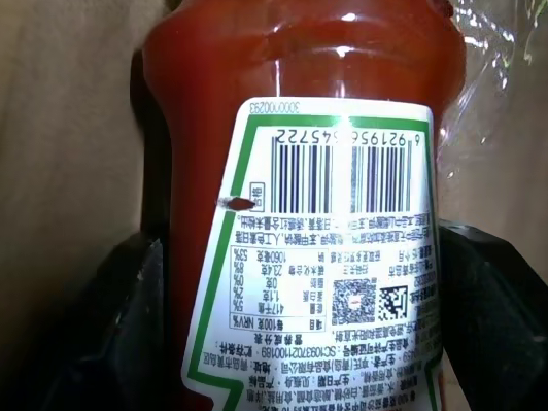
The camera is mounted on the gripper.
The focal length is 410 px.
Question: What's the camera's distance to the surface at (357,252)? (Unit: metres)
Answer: 0.069 meters

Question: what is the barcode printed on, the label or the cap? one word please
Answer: label

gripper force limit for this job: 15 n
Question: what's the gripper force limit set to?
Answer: 15 n

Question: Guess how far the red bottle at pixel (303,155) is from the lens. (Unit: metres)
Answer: 0.066 meters

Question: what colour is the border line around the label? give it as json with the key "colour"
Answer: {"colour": "green"}

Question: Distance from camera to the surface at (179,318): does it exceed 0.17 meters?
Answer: Nope

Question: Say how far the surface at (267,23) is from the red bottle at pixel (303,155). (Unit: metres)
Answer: 0.022 meters

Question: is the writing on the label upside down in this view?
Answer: yes, the text and numbers appear upside down.

